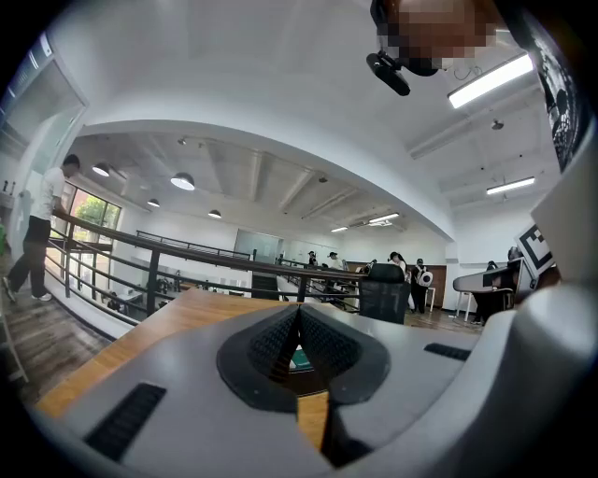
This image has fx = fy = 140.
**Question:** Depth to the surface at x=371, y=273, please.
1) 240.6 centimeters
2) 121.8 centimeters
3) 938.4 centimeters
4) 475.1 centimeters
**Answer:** 2)

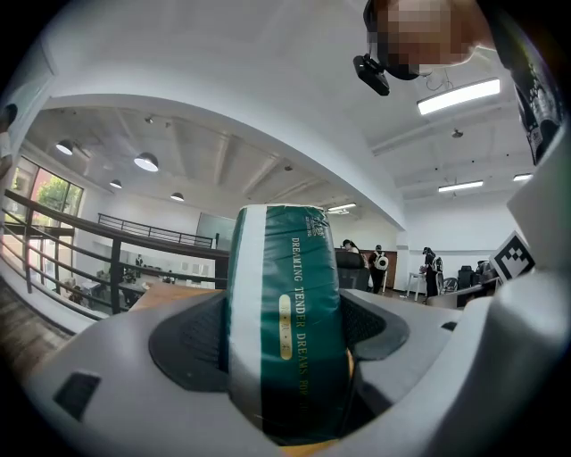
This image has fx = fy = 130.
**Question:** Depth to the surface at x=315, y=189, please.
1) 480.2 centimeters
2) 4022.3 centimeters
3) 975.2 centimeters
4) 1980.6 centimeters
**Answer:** 1)

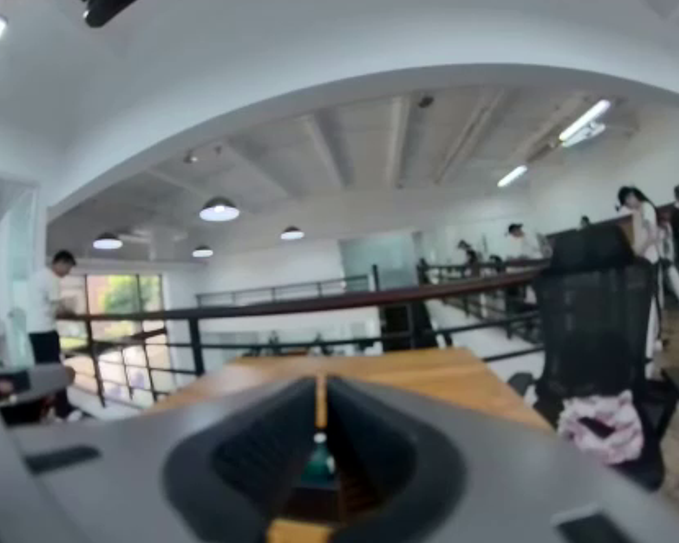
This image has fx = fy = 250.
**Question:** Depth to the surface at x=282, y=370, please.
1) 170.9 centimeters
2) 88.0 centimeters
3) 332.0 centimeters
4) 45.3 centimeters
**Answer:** 2)

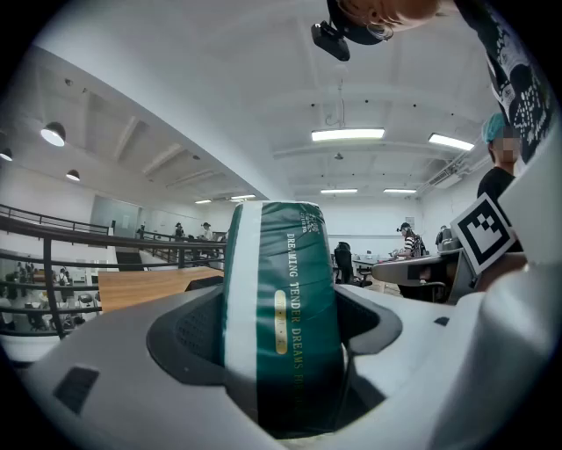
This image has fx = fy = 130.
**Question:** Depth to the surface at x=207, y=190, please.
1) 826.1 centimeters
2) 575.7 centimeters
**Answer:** 2)

